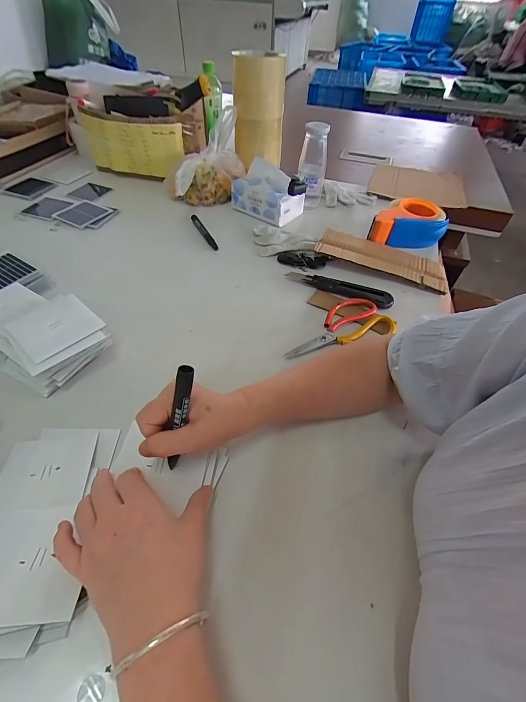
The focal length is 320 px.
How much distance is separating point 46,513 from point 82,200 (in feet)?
2.215

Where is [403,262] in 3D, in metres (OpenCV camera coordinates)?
(0.267, -0.169, 0.612)

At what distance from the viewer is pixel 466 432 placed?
285mm

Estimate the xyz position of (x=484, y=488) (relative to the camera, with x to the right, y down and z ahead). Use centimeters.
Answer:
(16.3, 10.1, 23.6)

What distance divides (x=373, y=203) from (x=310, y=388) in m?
0.634

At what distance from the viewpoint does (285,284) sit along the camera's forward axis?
1.888 feet

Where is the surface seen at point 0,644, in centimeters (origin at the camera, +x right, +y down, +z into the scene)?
(-18.5, 20.6, 22.7)

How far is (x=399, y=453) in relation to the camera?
37.7 cm

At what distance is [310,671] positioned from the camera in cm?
25.6

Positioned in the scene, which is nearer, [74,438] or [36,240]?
[74,438]

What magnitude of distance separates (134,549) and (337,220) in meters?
0.763

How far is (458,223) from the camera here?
2.724ft

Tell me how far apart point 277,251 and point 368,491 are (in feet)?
1.494

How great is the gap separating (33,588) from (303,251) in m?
0.597

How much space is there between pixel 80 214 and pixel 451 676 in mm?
847

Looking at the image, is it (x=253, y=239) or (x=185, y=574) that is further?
(x=253, y=239)

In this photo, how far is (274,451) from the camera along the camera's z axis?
1.238 ft

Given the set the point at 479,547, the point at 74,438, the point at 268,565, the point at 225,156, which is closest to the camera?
the point at 479,547

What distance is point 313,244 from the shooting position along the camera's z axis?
2.086 feet

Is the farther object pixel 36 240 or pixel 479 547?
pixel 36 240

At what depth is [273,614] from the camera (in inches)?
11.18

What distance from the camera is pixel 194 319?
0.501 meters

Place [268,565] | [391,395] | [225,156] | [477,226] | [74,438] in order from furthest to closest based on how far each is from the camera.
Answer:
1. [477,226]
2. [225,156]
3. [391,395]
4. [74,438]
5. [268,565]
